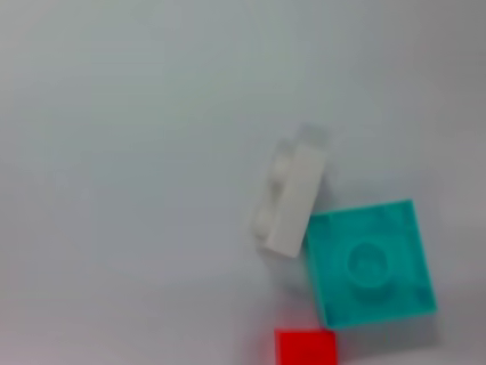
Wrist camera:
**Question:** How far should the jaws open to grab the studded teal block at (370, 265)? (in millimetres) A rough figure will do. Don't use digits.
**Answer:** thirty-three millimetres

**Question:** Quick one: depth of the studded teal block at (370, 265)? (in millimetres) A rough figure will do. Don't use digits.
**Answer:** one hundred ninety-seven millimetres

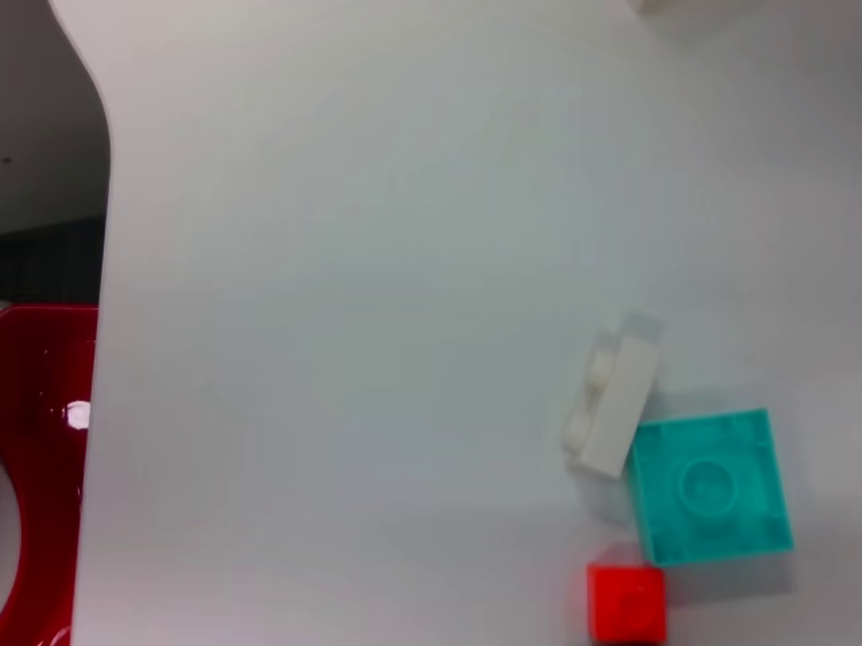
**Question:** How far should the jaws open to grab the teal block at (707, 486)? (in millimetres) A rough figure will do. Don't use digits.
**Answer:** thirty-three millimetres

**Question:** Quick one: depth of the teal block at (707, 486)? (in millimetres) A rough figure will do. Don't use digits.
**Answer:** one hundred eighty-five millimetres

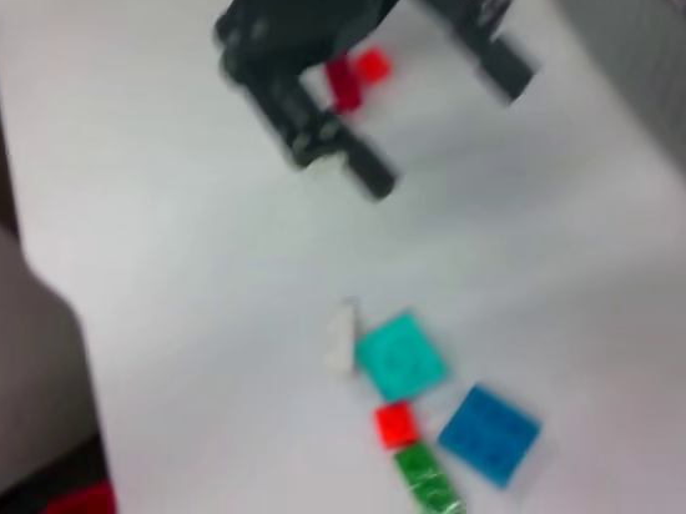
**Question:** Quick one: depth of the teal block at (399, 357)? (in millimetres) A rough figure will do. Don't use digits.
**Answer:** three hundred thirty-nine millimetres

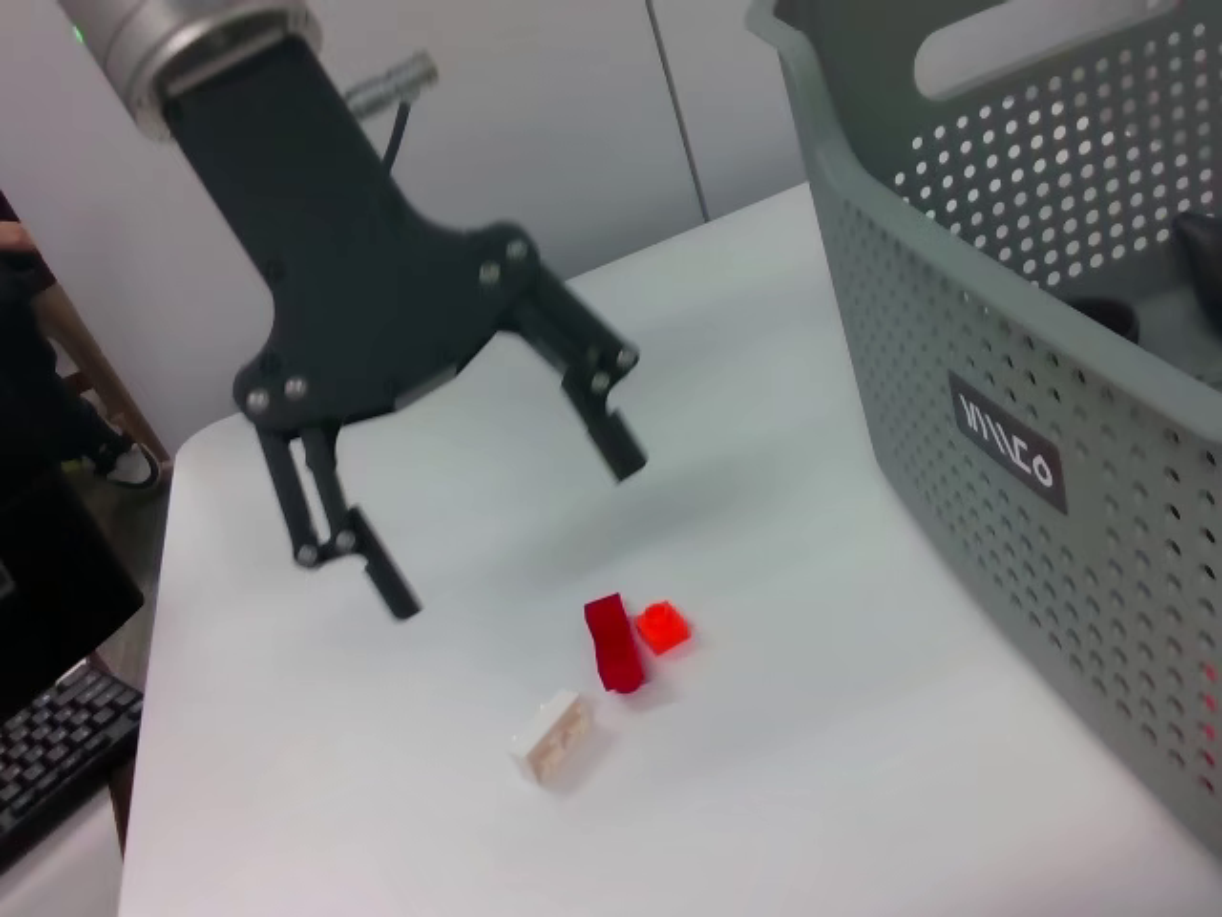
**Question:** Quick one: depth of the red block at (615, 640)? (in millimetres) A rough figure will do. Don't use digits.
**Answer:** four hundred thirty-two millimetres

